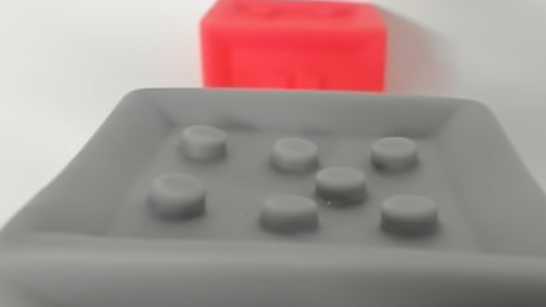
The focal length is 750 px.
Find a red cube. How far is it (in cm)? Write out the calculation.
Position in the image: (261, 43)
Edges: (200, 40), (385, 46)
Size in pixels = sqrt((385 - 200)**2 + (46 - 40)**2) = 185 px
Physical size ~ 5.3 cm
Depth = focal length * physical size / size in pixels = 750 * 5.3 / 185 = 21.5 cm
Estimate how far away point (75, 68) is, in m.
0.268
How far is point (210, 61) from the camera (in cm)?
21.5
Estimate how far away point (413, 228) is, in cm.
7.5
